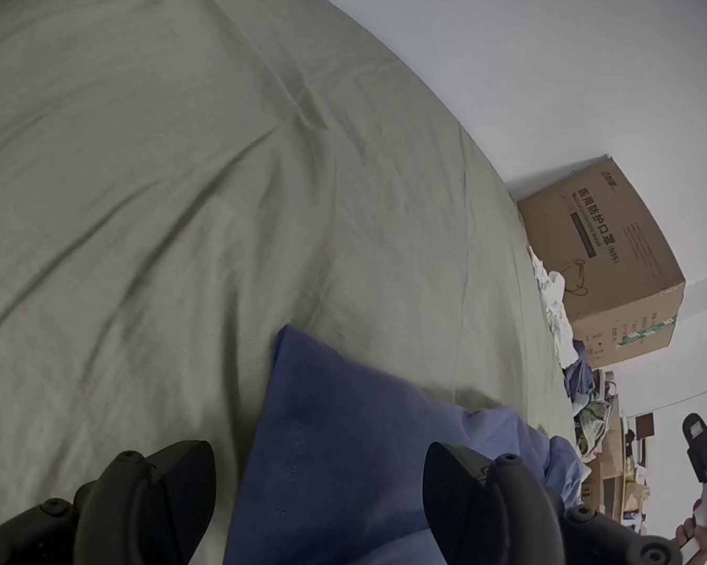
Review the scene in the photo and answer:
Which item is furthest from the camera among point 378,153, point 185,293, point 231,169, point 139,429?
point 378,153

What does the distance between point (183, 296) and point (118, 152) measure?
3.36 inches

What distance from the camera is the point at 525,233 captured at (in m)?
0.961

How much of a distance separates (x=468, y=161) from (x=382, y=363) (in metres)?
0.642

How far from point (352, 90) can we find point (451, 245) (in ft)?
0.766

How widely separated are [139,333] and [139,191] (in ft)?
0.227

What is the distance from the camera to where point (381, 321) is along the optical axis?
7.90 inches

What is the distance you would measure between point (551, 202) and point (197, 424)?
134.5 centimetres

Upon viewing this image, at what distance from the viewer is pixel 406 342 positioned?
213 mm

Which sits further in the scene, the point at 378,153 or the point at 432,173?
the point at 432,173

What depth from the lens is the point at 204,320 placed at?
11.7cm

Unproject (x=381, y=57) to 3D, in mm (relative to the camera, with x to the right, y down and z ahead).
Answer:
(78, -533, 582)

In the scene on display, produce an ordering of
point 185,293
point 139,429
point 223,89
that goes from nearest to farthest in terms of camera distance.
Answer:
point 139,429
point 185,293
point 223,89

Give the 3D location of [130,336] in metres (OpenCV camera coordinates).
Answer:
(-0.085, 0.019, 0.092)

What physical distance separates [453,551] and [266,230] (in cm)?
16.9

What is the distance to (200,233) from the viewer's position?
5.13 inches

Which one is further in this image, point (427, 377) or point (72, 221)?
point (427, 377)

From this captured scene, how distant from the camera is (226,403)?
110 millimetres

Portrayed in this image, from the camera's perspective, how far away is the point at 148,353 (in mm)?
95

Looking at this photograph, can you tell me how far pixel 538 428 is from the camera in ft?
1.341

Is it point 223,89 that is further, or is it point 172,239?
point 223,89

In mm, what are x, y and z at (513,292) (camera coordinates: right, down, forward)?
(293, 13, 502)

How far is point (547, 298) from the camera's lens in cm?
77.5
